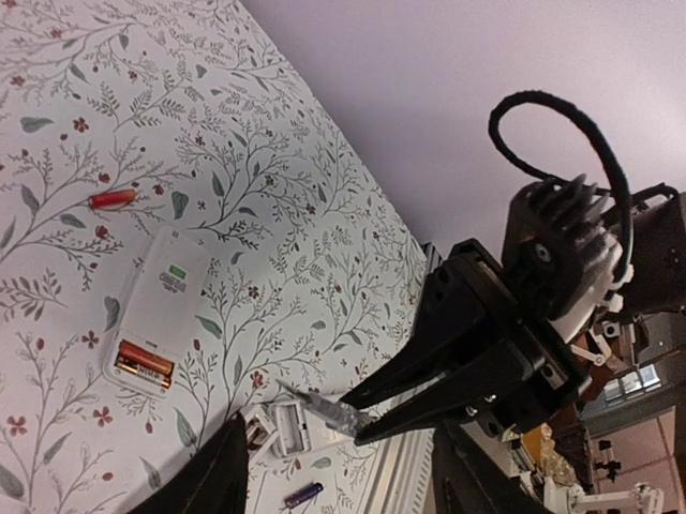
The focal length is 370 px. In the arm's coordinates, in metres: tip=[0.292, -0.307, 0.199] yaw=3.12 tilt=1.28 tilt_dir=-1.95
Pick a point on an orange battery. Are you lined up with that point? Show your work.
Orange battery: pixel (130, 350)
Going straight down, the gripper lands at: (120, 445)
Error right in the image ≈ -0.013 m (measured in the arm's xy plane; from this camera angle, the point appears right of the landing spot)
Error up in the image ≈ 0.066 m
Image right, in the arm's axes = (cos(yaw), sin(yaw)) = (cos(3.12), sin(3.12)) = (-1.000, 0.022)
Image up, in the arm's axes = (-sin(yaw), cos(yaw)) = (-0.022, -1.000)
Move = error right × image right + error up × image up = -0.013 × (-1.000, 0.022) + 0.066 × (-0.022, -1.000) = (0.012, -0.066) m
Goal = tip + move = (0.292, -0.307) + (0.012, -0.066) = (0.304, -0.373) m
Length of the move = √(0.012² + (-0.066)²) = 0.067 m
Lined up (within 0.02 m)? 0.067 ≥ 0.02, so no
